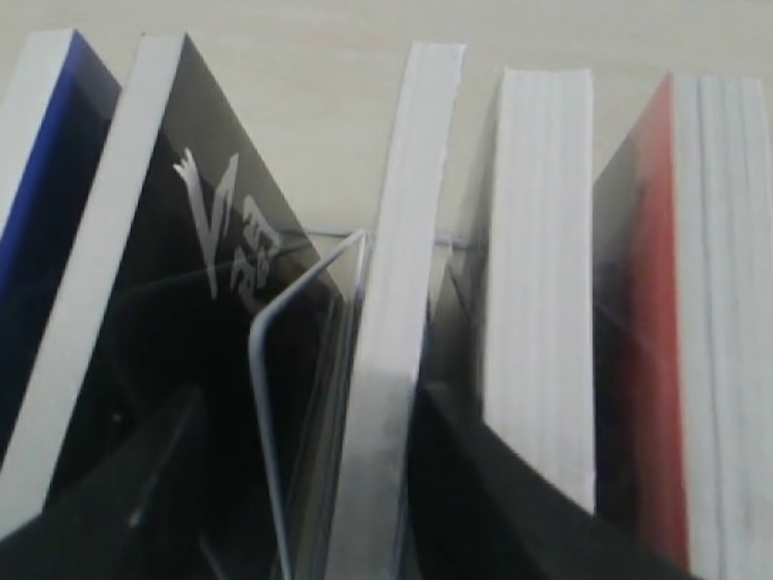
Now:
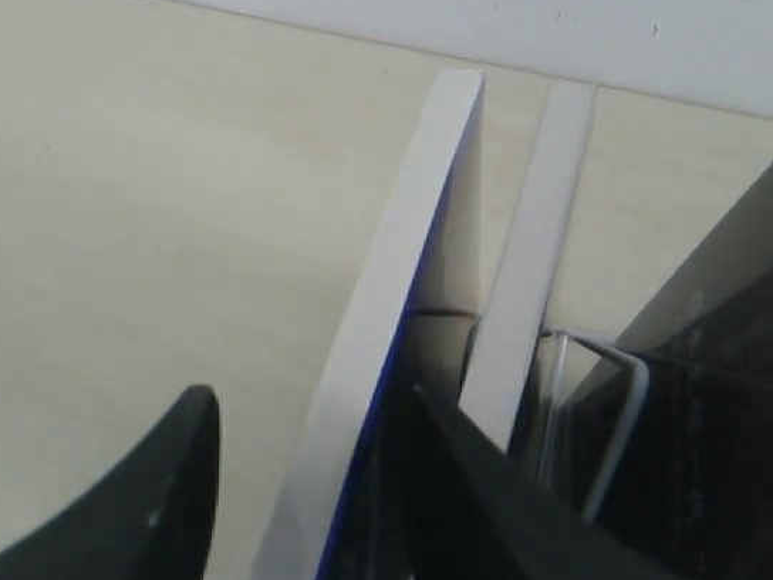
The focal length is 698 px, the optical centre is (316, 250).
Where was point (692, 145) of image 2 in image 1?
[477, 18]
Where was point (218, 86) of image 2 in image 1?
out of view
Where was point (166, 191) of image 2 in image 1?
out of view
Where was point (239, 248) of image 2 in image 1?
hidden
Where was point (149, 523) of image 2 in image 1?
on the gripper
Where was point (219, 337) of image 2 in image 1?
hidden
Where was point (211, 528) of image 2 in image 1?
on the gripper
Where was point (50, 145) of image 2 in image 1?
out of view
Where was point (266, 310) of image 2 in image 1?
hidden
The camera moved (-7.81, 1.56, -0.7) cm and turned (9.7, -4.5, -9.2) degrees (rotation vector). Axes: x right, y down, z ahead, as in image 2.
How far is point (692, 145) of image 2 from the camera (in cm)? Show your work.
In image 1: (477, 18)
Lens distortion: small
With the camera's turn undone = (477, 18) rotated by (-9.7, 4.5, 9.2) degrees = (554, 171)
Shift in x = 554 − 692 = -138 px
Pixels from centre = 554 − 316 = 238 px
Depth = (focal length × move right − pixels from centre × move ahead) ÷ shift = (698 × (-7.81) − 238 × (-0.7)) ÷ (-138) = (-5451.38 − (-166.6)) ÷ (-138) = -5284.78 ÷ (-138) = 38.3 cm
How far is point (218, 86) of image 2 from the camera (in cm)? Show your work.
In image 1: out of view, so can't triangulate
Depth by eye ≈ 46.5 cm
